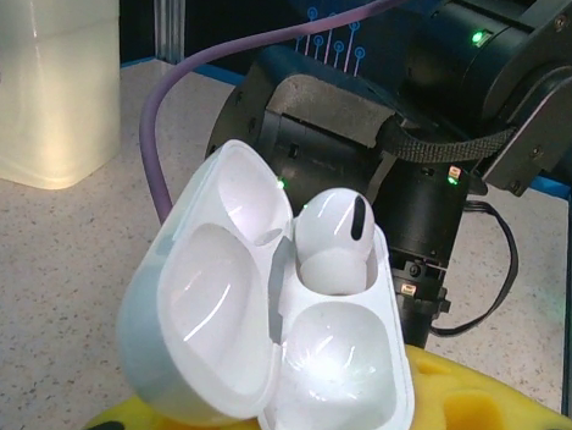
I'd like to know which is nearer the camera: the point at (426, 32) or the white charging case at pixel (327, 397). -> the white charging case at pixel (327, 397)
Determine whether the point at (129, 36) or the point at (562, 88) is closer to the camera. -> the point at (562, 88)
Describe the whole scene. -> An open white earbud case with one earbud in it is in the foreground, above something yellow at the bottom edge. Behind it is a black robot arm with small green lights, along with a purple cable and a whitish plastic container. The surface below is pale and speckled.
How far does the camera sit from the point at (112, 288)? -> ~38.3 centimetres
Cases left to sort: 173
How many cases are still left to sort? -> 173 cases
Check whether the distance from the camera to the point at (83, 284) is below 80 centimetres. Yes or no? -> yes
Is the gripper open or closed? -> Can't tell from this view
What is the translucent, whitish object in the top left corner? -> A plastic container
